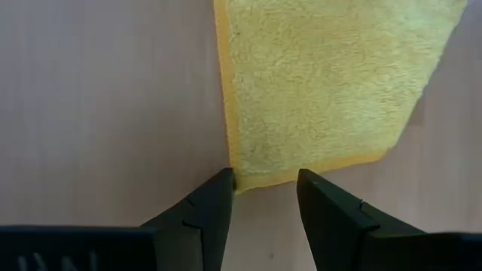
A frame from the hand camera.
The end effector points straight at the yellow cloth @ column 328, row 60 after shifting three centimetres right and five centimetres up.
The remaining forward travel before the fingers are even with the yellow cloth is three centimetres.
